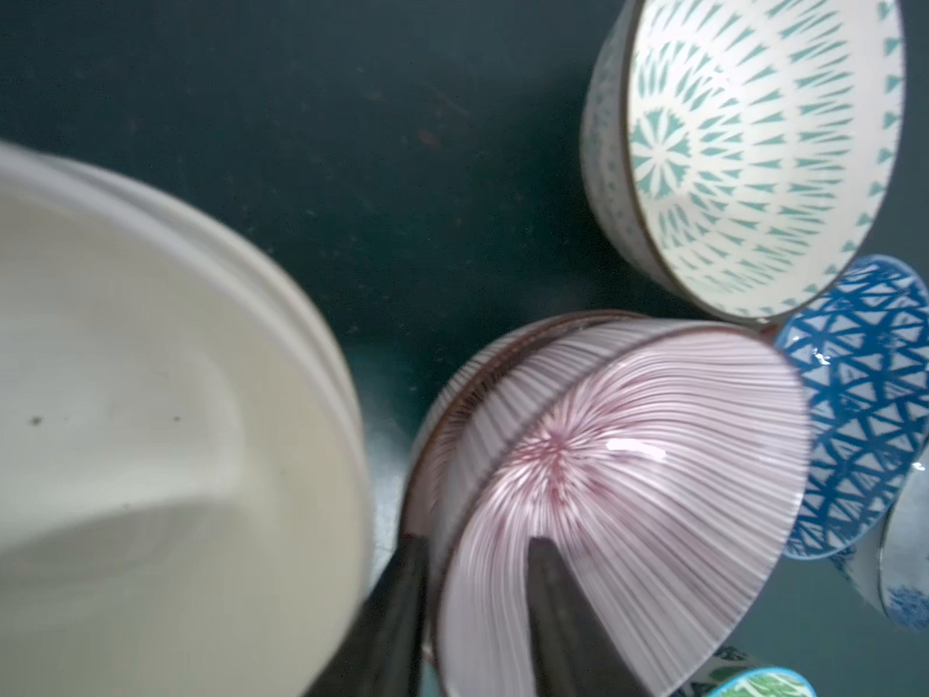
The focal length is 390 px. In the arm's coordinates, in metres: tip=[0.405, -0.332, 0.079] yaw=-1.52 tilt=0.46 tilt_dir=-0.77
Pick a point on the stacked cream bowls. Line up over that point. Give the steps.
Stacked cream bowls: pixel (107, 392)
Spot straight below the gripper: (425, 453)
Error right in the image ~ -0.092 m
Error up in the image ~ 0.034 m
Image right, in the arm's axes = (cos(yaw), sin(yaw)) = (cos(-1.52), sin(-1.52)) = (0.051, -0.999)
Image up, in the arm's axes = (-sin(yaw), cos(yaw)) = (0.999, 0.051)
Move = error right * image right + error up * image up = -0.092 * (0.051, -0.999) + 0.034 * (0.999, 0.051) = (0.029, 0.094) m
New position = tip + move = (0.405, -0.332) + (0.029, 0.094) = (0.434, -0.238) m
Distance to move = sqrt(0.029**2 + 0.094**2) = 0.098 m
Lined up already (within 0.02 m)? 0.098 >= 0.02, so no
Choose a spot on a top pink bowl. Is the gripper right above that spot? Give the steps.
Top pink bowl: pixel (620, 482)
Spot straight below the gripper: (425, 453)
Error right in the image ~ 0.062 m
Error up in the image ~ -0.004 m
Image right, in the arm's axes = (cos(yaw), sin(yaw)) = (cos(-1.52), sin(-1.52)) = (0.051, -0.999)
Image up, in the arm's axes = (-sin(yaw), cos(yaw)) = (0.999, 0.051)
Move = error right * image right + error up * image up = 0.062 * (0.051, -0.999) + (-0.004) * (0.999, 0.051) = (-0.001, -0.062) m
New position = tip + move = (0.405, -0.332) + (-0.001, -0.062) = (0.404, -0.394) m
Distance to move = sqrt((-0.001)**2 + (-0.062)**2) = 0.062 m
Lined up (within 0.02 m)? 0.062 >= 0.02, so no
